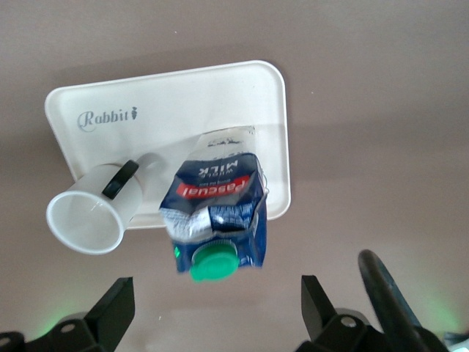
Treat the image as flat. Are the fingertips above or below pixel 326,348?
Above.
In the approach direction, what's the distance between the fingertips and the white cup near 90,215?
Approx. 22.8 cm.
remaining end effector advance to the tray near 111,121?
Approx. 22.6 cm.
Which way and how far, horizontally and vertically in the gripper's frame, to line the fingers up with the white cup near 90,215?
18.9 cm left, 2.0 cm down.
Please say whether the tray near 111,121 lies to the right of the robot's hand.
No.
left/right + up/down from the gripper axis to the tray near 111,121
15.2 cm left, 10.8 cm up.
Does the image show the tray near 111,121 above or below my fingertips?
Above.
